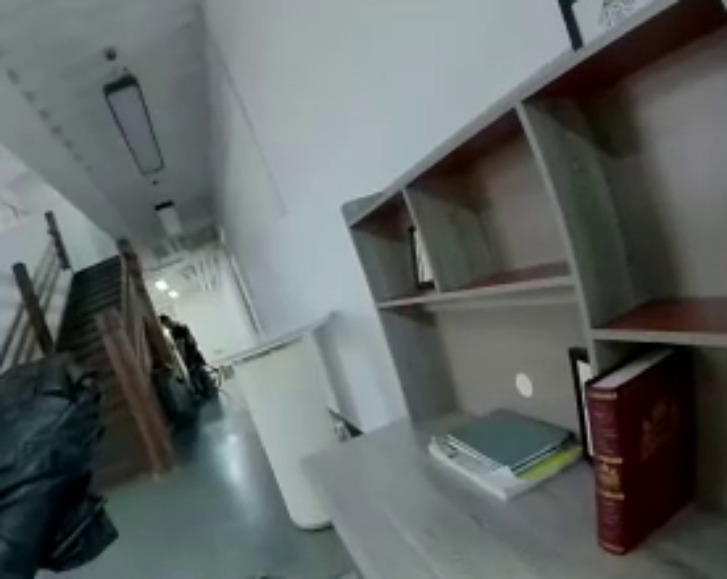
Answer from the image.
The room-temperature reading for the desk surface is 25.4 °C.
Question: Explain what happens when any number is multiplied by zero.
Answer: The result is always zero.

Question: Camera distance of the point at (309, 309)?
Answer: The point at (309, 309) sits about 2.33 metres away.

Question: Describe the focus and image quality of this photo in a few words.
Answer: Soft, slightly blurry and low in detail

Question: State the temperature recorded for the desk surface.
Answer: 25.4 °C

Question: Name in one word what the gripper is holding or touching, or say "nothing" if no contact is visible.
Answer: Nothing

Question: I'm wondering how far the point at (288, 432) is from the red book located at (633, 448).
Answer: That's roughly 1.22 metres.

Question: The red book located at (633, 448) or the point at (296, 275): which one is nearer the camera?
Answer: The red book located at (633, 448), by the look of it.

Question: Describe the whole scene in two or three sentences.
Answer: A tilted view shows a grey desk with a shelving hutch, holding a thick dark red book and a small stack of notebooks or folders. Beside it stands a pale bin-like object, and a long corridor stretches away under ceiling lights. On the left are a staircase with wooden railings and something covered in shiny black material.

